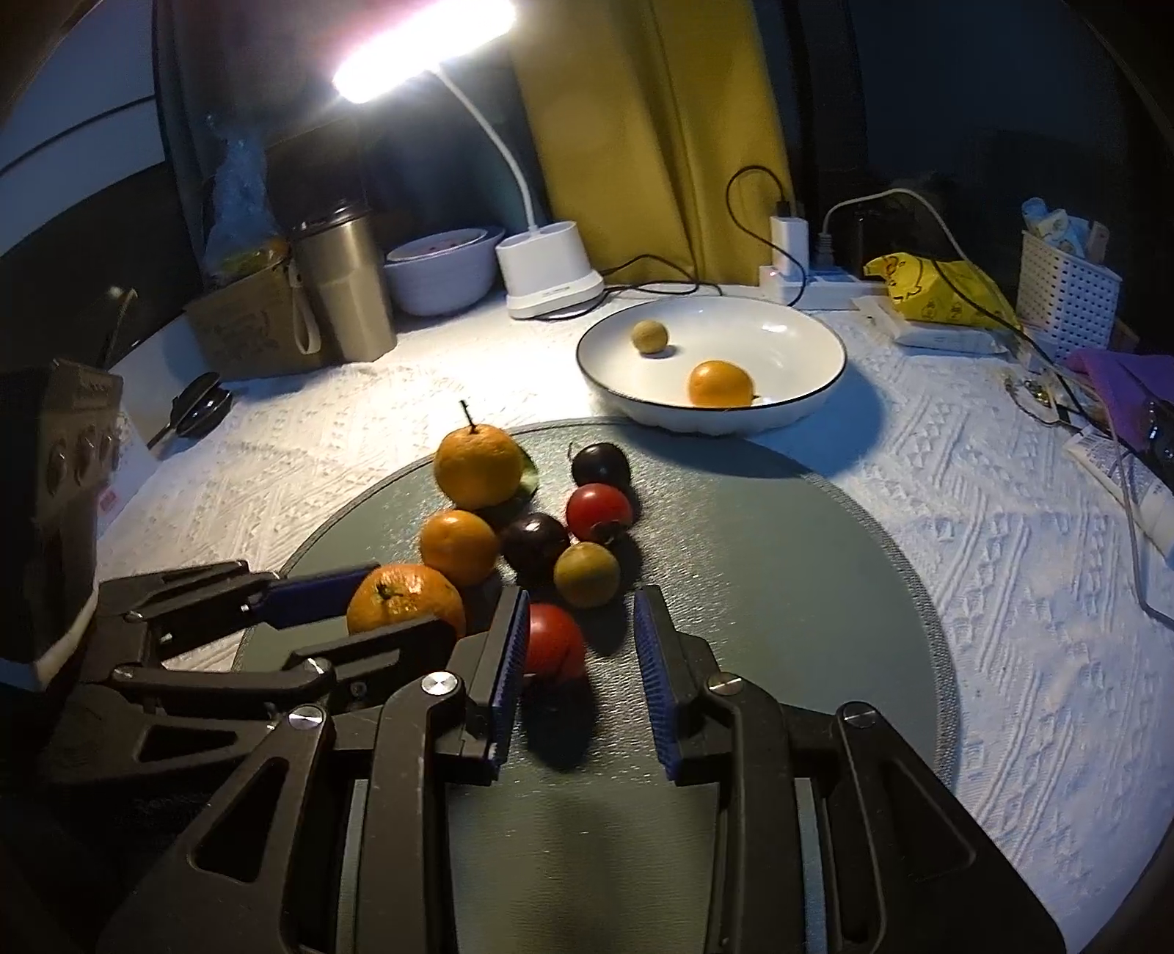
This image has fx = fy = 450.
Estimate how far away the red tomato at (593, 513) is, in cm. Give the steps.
Actual span ≈ 2.7 cm
Opposite edges: (566, 513), (632, 513)
Apparent span = 632 - 566 = 66 px
Distance = focal length × actual span / apparent span = 450 × 2.7 / 66 = 18.4 cm
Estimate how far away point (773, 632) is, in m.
0.149
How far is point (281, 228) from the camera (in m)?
0.392
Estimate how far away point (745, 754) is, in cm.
6.0
